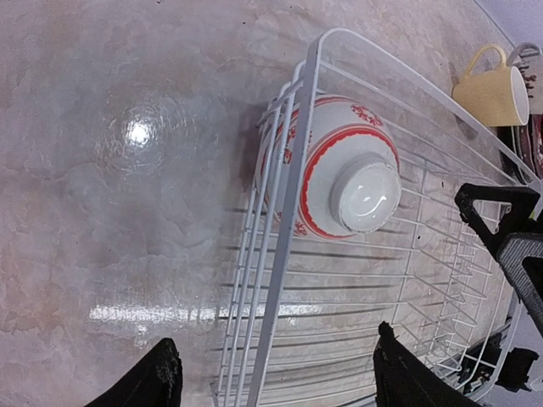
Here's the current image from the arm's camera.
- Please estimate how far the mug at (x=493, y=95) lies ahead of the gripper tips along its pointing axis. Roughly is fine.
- 26 cm.
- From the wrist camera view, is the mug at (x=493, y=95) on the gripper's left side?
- No.
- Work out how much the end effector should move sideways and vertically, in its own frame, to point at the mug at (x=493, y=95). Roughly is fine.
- Right by 28 cm; up by 8 cm.
